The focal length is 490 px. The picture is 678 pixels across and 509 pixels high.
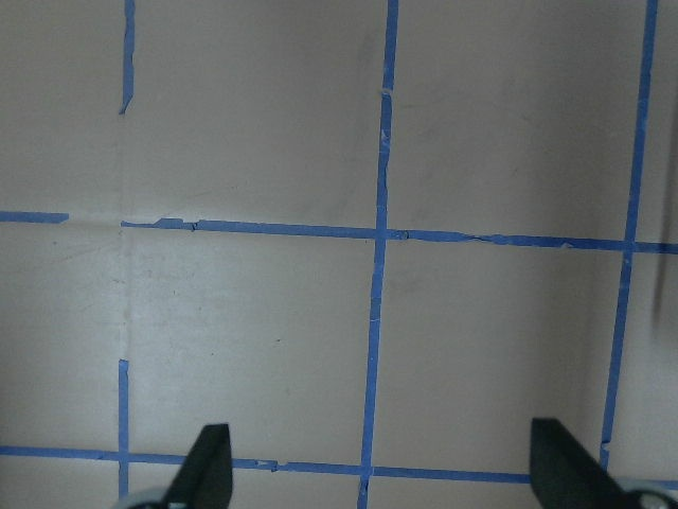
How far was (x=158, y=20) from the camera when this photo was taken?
0.453 metres

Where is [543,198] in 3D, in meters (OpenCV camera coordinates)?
(0.189, -0.050, 0.466)

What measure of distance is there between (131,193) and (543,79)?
1.323 feet

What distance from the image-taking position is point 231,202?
47.0 cm

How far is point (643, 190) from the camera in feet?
1.521

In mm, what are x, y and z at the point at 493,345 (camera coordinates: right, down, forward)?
(146, 92, 481)

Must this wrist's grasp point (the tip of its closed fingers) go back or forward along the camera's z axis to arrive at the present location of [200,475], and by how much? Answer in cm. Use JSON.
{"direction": "back", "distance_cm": 4.4}

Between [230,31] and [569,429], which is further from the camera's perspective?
[569,429]

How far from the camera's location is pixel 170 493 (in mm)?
111

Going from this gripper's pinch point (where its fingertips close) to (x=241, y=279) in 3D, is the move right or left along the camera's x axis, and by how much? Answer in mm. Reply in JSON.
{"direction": "left", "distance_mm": 112}

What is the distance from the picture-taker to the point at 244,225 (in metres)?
0.472

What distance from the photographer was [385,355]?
0.484m

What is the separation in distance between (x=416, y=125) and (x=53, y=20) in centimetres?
35.3

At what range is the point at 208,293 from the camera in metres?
0.479

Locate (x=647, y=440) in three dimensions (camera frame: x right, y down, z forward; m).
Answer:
(0.305, 0.190, 0.490)

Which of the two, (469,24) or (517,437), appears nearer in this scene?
(469,24)

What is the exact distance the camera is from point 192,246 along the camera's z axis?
475mm

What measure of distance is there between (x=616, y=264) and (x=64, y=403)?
0.564m

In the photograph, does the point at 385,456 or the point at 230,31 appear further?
the point at 385,456

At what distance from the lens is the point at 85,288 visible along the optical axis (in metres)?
0.481

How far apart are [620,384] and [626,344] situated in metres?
0.041

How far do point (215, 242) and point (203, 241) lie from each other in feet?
0.037

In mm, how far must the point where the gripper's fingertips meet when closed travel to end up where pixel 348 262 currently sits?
319

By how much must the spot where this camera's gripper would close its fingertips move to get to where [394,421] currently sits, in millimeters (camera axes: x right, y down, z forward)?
(39, 110, 331)

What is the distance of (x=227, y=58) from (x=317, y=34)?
3.41 inches
